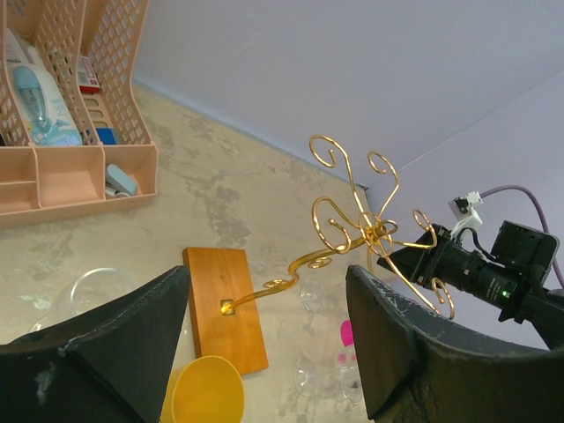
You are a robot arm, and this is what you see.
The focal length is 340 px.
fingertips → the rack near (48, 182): 45 cm
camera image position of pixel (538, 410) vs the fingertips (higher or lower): lower
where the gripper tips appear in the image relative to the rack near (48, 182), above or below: below
